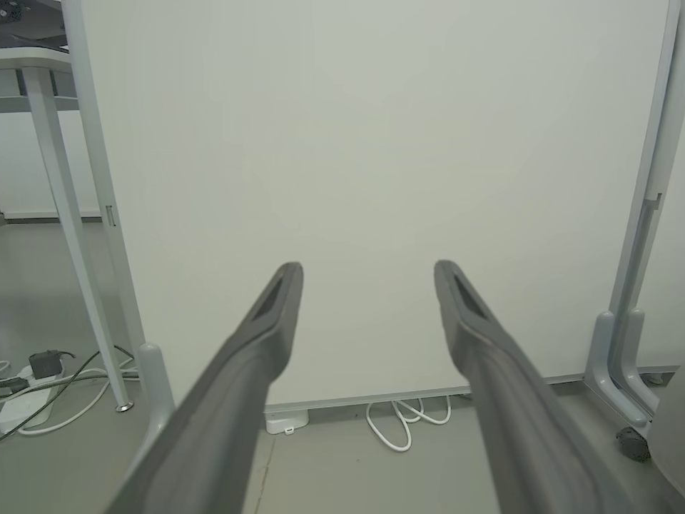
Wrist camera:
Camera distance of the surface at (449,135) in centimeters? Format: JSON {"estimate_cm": 58}
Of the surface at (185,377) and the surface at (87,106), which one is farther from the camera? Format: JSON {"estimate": "surface at (185,377)"}
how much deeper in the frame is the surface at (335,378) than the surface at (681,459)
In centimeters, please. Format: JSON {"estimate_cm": 29}
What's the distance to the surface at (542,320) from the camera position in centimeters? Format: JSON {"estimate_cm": 71}
